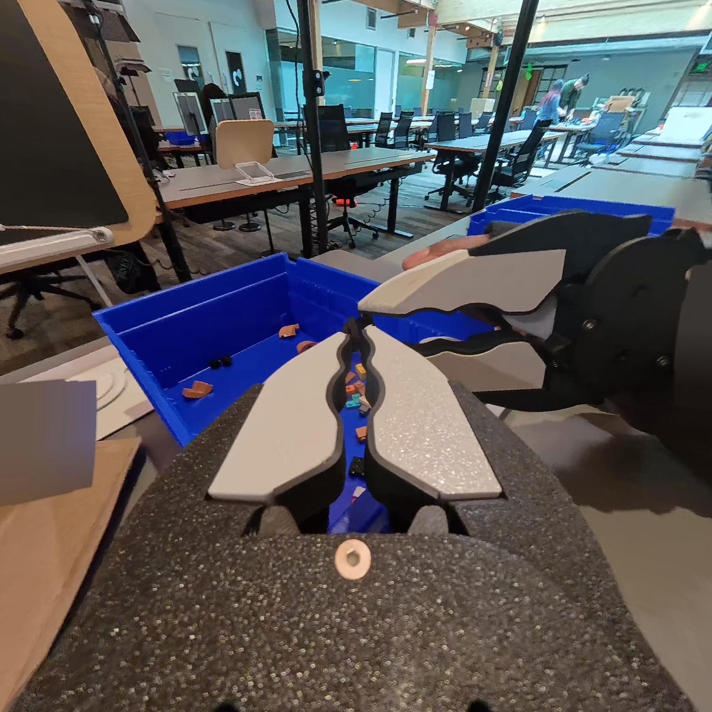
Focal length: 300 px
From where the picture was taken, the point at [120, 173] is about 34 centimetres away.
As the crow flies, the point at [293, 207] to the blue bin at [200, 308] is 424 centimetres.
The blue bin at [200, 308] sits 33 centimetres from the camera.
